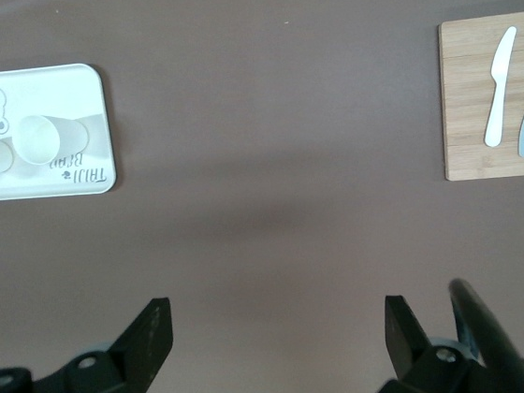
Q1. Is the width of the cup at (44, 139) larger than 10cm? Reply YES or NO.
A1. NO

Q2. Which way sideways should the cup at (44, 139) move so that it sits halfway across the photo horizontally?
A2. Right

